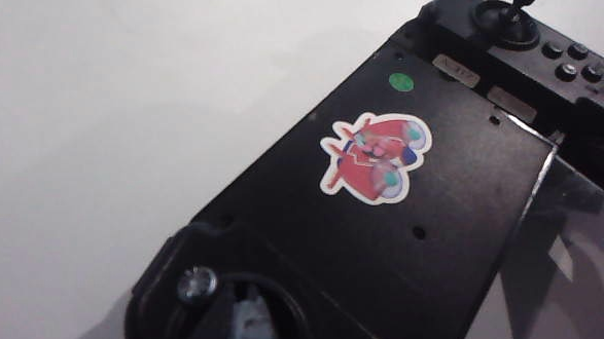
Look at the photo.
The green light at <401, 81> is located 11.9 cm from the end effector's fingertips.
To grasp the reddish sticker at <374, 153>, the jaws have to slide right.
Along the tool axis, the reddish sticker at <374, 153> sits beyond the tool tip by 7.2 cm.
